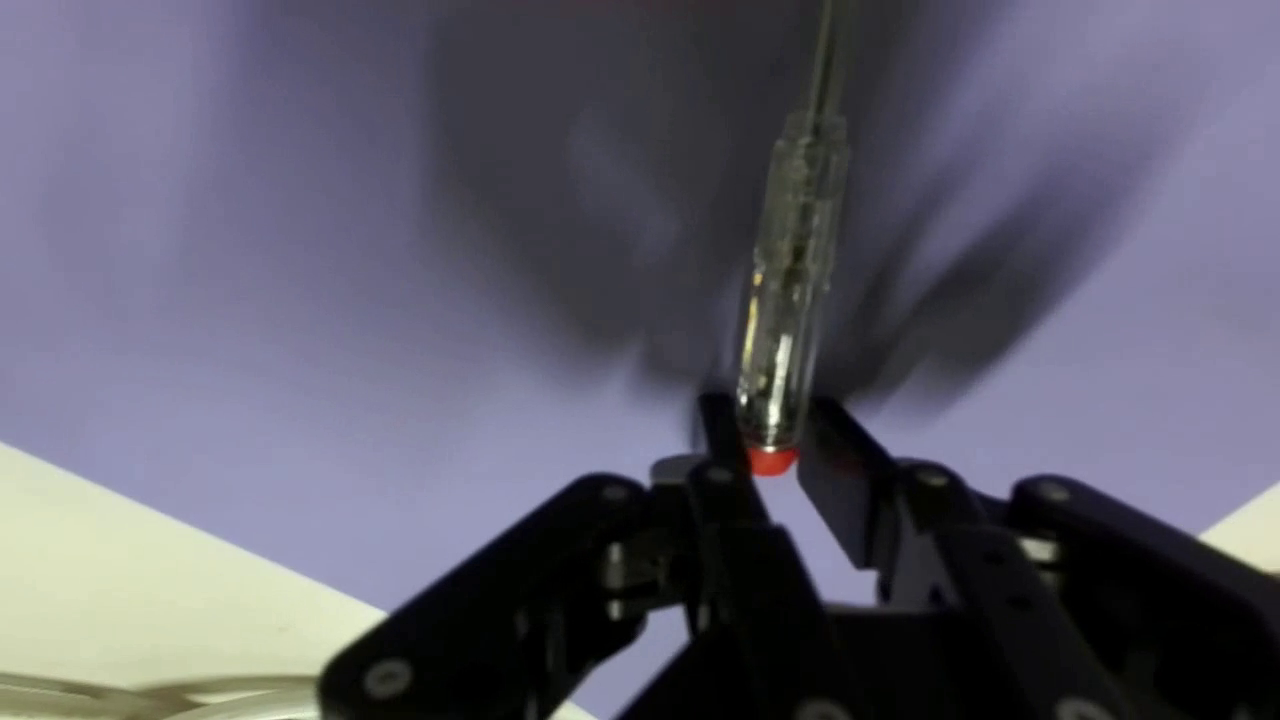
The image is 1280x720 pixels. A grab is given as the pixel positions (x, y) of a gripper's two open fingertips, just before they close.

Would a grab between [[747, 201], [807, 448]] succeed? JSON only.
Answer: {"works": false, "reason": "slips"}

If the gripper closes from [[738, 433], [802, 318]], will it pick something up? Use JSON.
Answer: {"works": false, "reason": "finger_hits_object"}

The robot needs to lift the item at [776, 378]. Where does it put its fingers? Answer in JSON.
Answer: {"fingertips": [[697, 285], [876, 294]]}

